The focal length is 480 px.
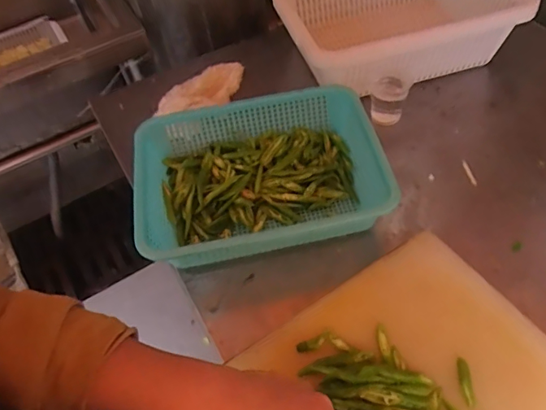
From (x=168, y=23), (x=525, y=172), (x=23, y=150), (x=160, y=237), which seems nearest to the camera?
(x=160, y=237)

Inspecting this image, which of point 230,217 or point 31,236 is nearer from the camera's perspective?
point 230,217

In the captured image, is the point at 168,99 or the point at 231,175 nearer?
the point at 231,175

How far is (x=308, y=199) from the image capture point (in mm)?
656

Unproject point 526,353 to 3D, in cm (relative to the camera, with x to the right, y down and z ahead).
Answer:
(26.9, 15.8, 49.9)

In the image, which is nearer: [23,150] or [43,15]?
[23,150]

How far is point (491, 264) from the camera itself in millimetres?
588

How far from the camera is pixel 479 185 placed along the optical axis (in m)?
0.67

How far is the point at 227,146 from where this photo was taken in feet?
2.31

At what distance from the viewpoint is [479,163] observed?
0.69 metres

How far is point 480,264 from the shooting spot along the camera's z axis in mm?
589

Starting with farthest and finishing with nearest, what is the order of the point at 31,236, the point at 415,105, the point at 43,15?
1. the point at 31,236
2. the point at 43,15
3. the point at 415,105

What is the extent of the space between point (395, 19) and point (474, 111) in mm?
300

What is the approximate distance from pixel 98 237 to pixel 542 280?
4.566ft

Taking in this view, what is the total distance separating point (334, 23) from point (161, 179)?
19.07 inches

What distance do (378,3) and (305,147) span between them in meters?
0.41

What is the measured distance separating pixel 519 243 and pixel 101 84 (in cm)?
83.2

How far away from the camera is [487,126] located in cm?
74.0

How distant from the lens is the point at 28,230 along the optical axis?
1.65m

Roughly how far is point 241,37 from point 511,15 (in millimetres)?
492

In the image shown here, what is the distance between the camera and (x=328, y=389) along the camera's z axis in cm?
48.8

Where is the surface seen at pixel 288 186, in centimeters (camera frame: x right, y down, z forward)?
(2.2, -2.5, 66.4)

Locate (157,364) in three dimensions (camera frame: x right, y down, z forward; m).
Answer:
(-0.076, 0.105, 0.319)
